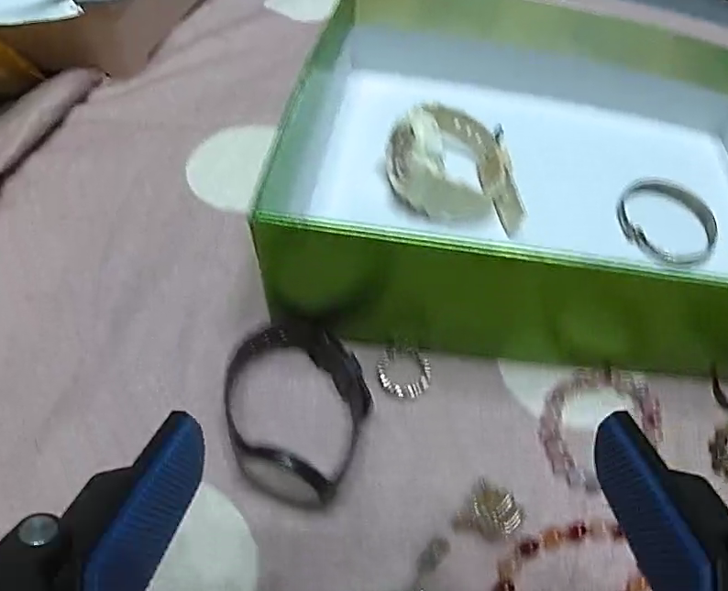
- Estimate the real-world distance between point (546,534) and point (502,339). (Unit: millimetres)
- The distance is about 81 millimetres.
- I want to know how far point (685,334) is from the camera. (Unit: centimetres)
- Looks like 20.3 centimetres.
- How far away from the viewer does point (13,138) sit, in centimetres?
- 28.9 centimetres, roughly.
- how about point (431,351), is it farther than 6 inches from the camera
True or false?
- true
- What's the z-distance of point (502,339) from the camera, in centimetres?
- That's 22.2 centimetres.
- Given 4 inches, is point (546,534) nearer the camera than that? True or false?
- false
